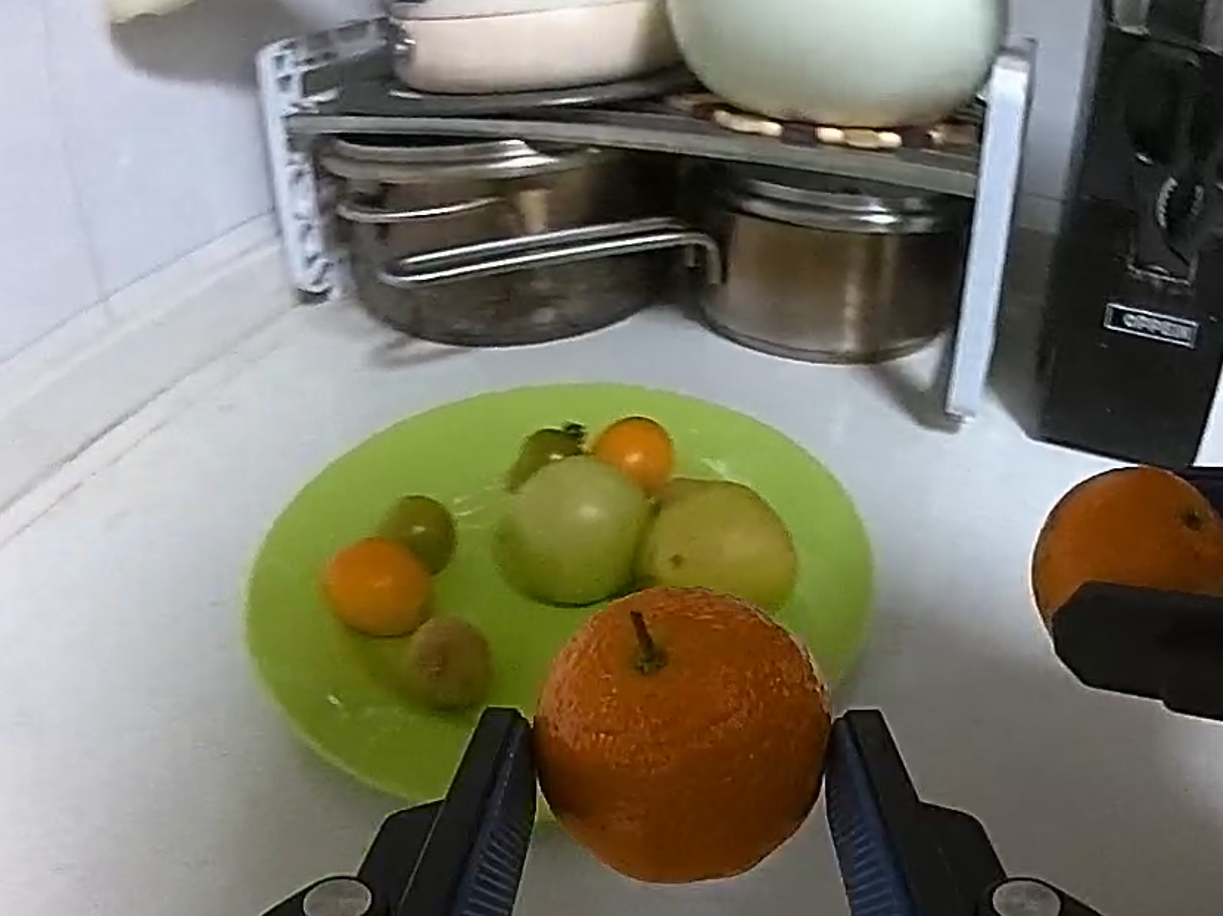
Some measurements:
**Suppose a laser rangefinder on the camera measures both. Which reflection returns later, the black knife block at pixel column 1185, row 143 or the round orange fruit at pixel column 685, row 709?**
The black knife block

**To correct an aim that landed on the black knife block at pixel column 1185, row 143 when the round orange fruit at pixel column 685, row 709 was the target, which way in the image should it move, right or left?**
Left

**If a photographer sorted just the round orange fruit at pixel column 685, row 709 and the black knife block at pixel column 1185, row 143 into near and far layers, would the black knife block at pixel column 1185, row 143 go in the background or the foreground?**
The background

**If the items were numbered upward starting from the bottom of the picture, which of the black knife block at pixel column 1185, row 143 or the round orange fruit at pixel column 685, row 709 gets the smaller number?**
The round orange fruit

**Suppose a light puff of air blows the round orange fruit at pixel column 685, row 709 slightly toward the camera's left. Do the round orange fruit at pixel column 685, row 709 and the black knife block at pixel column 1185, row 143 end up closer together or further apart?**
Further apart

